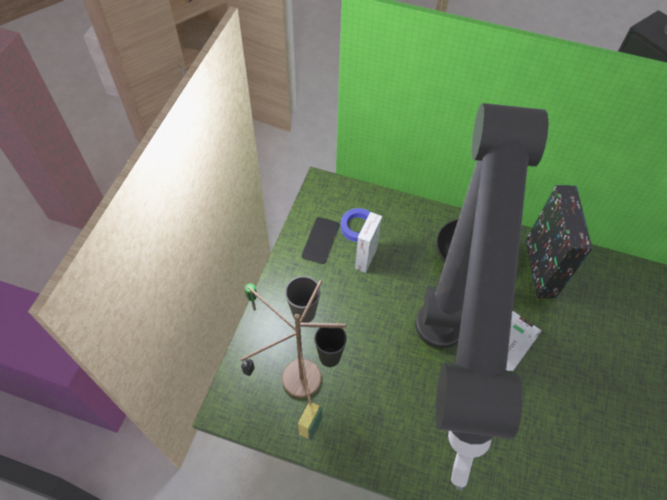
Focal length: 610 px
What's the distance between the box at (558, 242) and the phone at (320, 240)? Best guess: 0.68 m.
distance camera the box at (558, 242) Somewhere near 1.62 m.
Tell me if the spot at (262, 444) is nearer to the camera than 2.5 m. Yes
